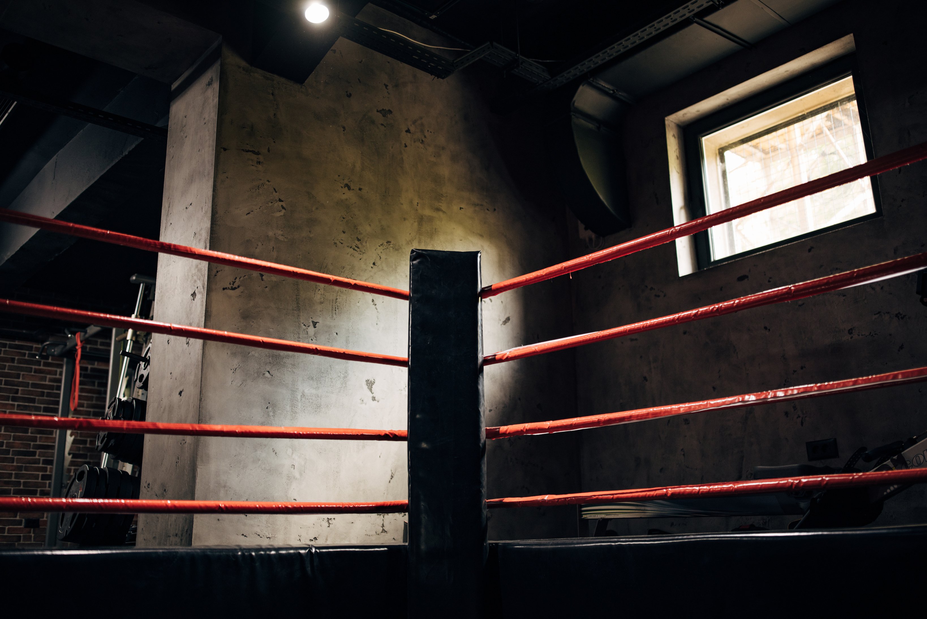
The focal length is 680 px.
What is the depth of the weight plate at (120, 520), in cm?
267.2
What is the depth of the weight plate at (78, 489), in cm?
273.8
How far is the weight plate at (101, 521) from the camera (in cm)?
267.8
